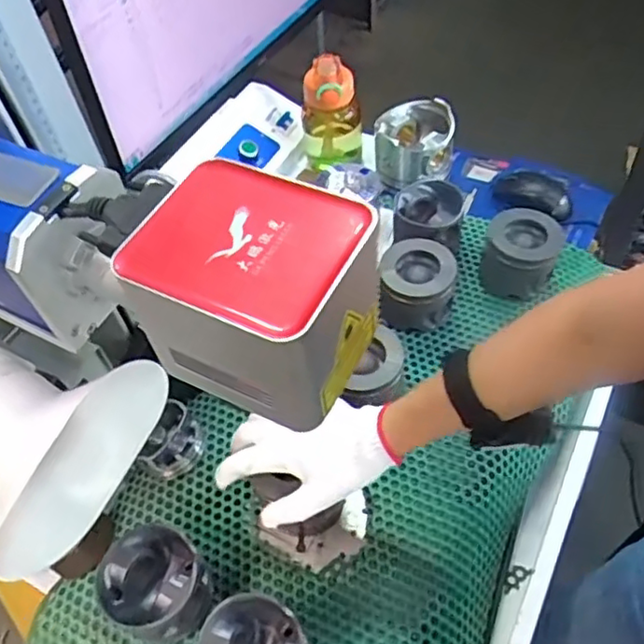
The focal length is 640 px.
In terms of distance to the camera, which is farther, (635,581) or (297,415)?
(635,581)

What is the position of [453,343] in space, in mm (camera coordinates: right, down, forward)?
(161, 27, 786)

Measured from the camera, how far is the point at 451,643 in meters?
0.600

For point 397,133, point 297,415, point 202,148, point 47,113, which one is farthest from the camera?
point 202,148

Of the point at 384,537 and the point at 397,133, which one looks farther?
the point at 397,133

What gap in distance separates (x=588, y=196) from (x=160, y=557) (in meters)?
0.823

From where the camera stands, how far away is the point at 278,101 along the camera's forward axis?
103.7cm

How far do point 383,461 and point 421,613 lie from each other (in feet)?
0.541

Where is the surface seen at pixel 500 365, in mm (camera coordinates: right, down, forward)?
(132, 32, 471)

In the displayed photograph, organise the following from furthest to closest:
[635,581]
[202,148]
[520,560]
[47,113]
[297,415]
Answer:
[202,148], [520,560], [635,581], [47,113], [297,415]

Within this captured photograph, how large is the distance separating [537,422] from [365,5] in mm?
2513

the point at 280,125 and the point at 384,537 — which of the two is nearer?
the point at 384,537

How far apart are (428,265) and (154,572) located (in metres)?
0.451

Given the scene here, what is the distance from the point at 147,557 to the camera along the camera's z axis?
592 mm

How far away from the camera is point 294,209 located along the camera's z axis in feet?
1.159

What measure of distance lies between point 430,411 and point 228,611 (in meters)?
0.250

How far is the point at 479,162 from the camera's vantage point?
1018 mm

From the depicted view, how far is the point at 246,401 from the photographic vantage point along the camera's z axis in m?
0.382

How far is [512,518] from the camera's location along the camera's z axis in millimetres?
696

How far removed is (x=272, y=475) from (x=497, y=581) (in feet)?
0.936

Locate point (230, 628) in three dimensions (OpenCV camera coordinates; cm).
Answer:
(-7.8, 25.9, 53.9)

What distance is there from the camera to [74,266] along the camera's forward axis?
1.384ft

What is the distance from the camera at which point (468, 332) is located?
79.1cm
